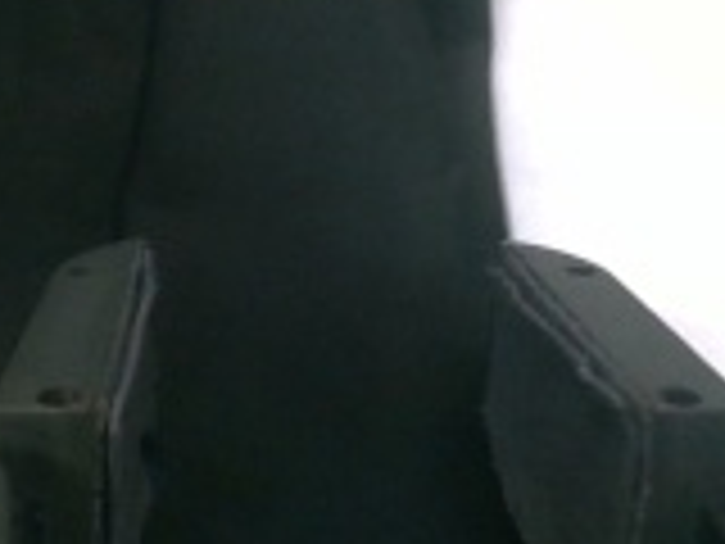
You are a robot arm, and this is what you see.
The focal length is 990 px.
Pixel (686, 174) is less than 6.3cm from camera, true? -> nope
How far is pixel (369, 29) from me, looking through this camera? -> 16.1cm
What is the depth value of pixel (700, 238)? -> 15.1cm
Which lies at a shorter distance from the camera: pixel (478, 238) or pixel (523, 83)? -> pixel (478, 238)
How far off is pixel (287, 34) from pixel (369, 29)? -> 1.3cm
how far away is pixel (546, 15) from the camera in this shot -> 17.3cm
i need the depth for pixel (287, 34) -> 15.8cm
